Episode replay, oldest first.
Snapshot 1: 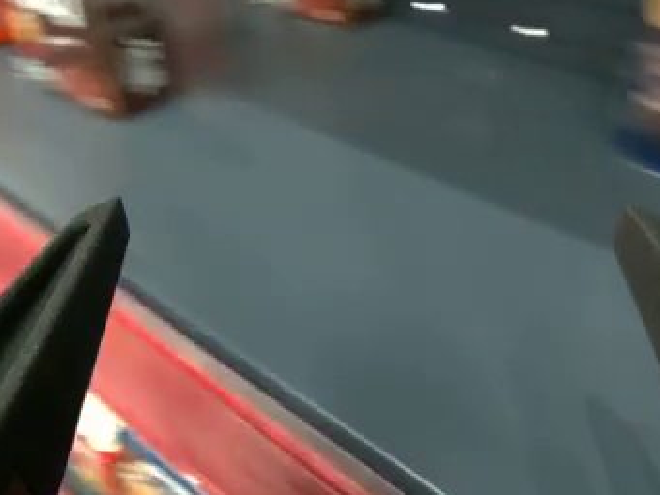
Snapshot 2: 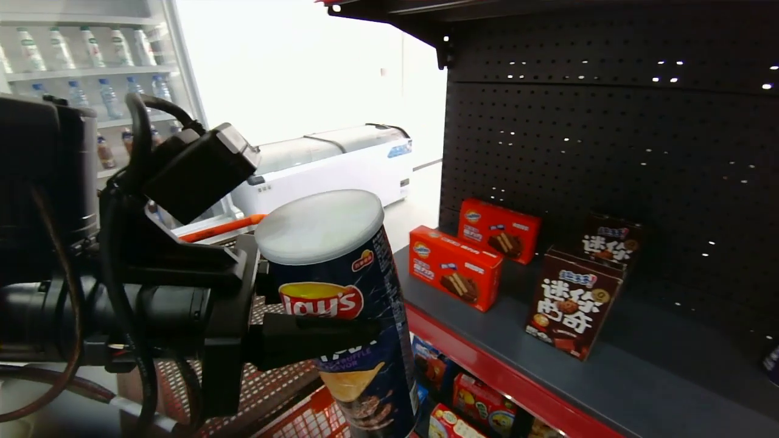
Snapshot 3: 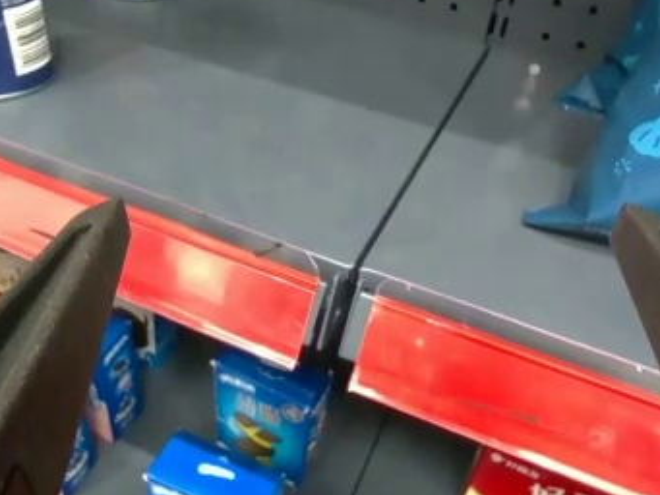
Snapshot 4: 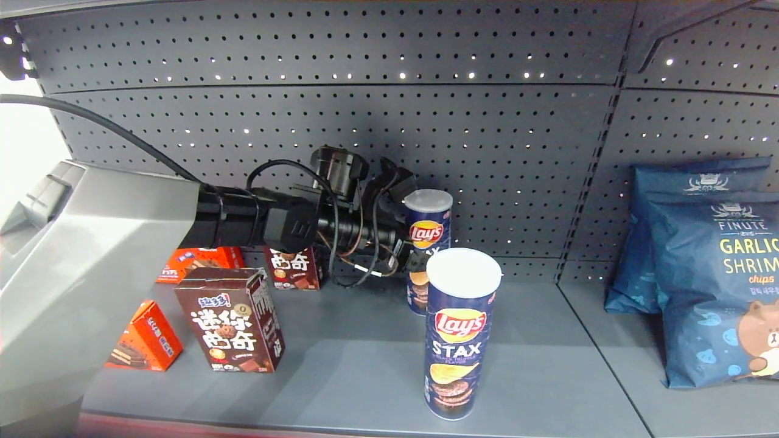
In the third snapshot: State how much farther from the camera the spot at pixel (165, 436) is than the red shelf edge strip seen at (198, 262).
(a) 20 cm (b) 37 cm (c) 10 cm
b
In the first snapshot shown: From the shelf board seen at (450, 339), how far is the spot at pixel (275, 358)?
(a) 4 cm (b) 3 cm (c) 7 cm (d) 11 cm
c
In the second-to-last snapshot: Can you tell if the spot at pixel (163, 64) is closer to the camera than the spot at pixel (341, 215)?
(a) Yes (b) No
b
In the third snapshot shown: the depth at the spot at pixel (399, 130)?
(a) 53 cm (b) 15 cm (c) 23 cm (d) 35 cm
d
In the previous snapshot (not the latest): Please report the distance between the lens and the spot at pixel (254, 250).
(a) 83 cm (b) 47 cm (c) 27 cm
c
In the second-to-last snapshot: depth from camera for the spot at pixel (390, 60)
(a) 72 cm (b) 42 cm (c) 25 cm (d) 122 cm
b
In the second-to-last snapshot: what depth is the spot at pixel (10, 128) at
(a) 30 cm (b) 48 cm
a
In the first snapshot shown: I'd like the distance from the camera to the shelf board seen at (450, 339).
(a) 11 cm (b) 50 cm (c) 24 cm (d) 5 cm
c
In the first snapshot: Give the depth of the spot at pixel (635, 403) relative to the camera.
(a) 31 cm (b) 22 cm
b
